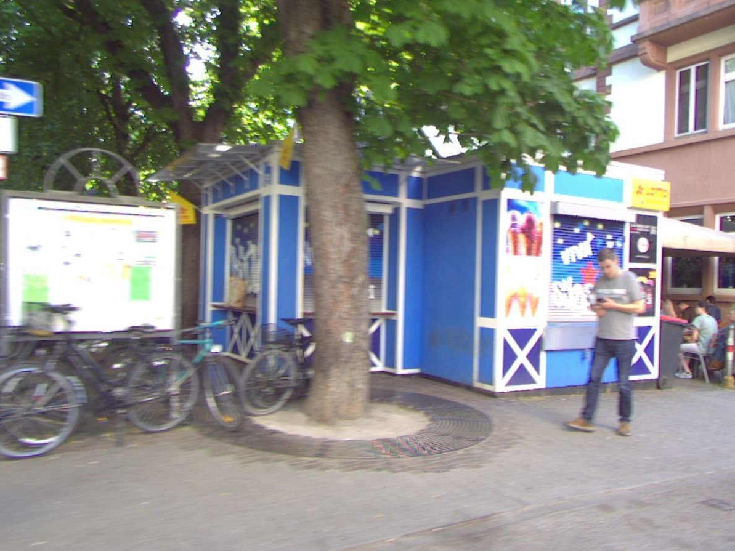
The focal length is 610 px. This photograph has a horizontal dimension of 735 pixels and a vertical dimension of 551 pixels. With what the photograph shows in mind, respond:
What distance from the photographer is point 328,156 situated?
19.7 ft

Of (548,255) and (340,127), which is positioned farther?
(548,255)

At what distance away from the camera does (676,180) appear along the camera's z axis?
15.8 meters

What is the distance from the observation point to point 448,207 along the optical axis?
27.4 ft

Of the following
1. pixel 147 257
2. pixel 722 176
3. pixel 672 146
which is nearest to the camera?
pixel 147 257

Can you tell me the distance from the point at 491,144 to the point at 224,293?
15.5 feet

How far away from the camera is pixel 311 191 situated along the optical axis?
6.10 m

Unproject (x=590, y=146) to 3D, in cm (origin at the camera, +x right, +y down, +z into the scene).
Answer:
(214, -119, 595)

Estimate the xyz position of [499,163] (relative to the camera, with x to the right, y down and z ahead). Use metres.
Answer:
(1.51, -1.23, 7.06)

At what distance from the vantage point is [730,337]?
33.3 feet

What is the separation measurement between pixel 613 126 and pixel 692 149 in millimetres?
11356

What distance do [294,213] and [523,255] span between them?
300 centimetres

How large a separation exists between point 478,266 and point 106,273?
14.8 feet

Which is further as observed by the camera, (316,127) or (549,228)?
(549,228)

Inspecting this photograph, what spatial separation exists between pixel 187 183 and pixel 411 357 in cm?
557

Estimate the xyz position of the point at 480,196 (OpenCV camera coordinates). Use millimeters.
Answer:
(1444, -971, 7824)

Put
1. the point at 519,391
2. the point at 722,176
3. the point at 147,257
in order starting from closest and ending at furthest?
the point at 147,257 < the point at 519,391 < the point at 722,176

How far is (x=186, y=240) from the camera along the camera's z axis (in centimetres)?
1141

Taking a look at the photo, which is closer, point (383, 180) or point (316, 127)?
point (316, 127)

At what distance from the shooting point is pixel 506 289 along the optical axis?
7.72m

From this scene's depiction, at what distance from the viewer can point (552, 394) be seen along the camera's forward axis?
7649 mm

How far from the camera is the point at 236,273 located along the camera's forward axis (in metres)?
9.39

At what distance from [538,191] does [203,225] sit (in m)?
5.44
